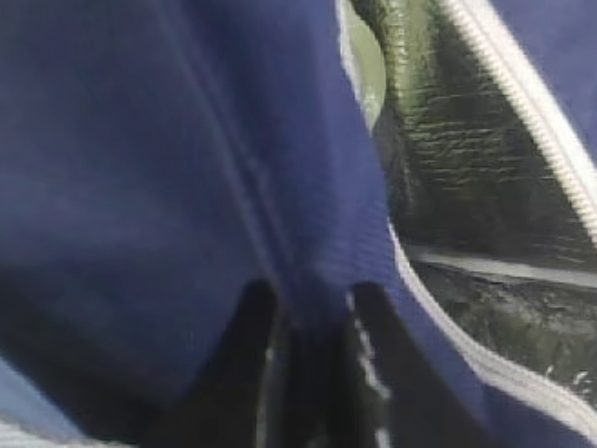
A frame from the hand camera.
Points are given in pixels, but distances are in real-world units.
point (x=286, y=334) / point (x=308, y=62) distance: 3.1 cm
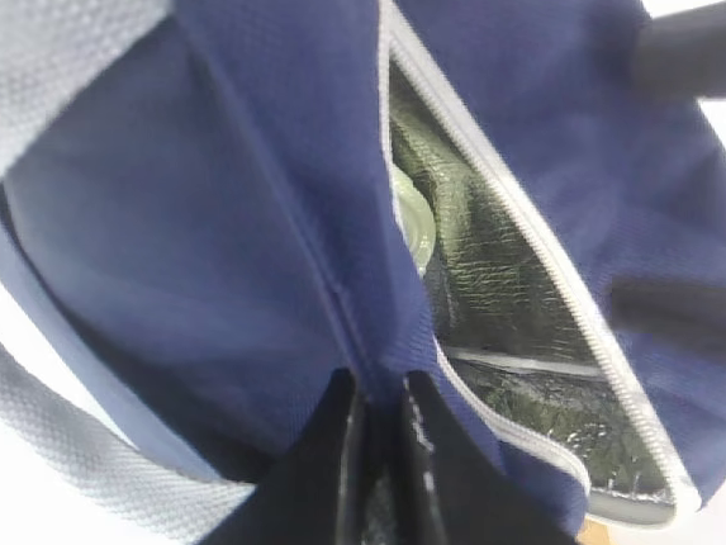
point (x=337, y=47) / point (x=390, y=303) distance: 4.1 cm
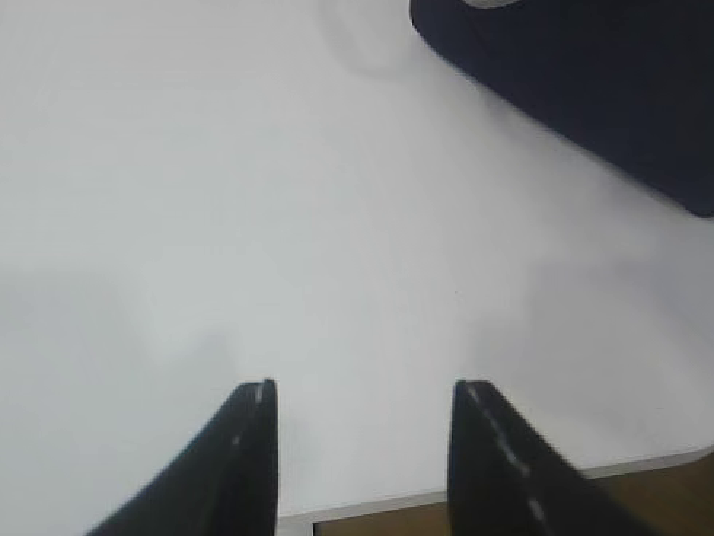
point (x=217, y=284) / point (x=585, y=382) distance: 17.4 cm
